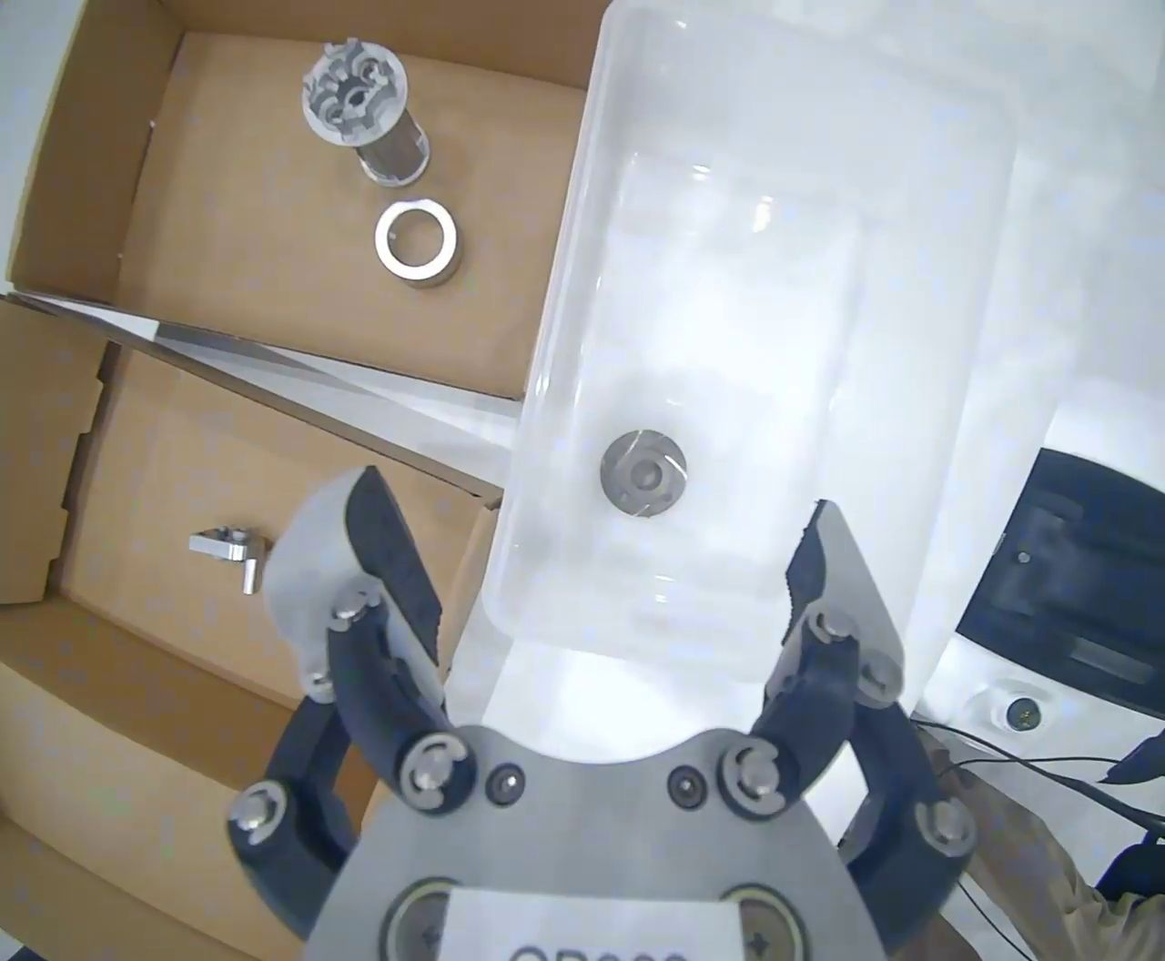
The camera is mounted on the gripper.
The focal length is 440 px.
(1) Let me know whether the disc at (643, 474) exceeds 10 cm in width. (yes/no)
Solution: no
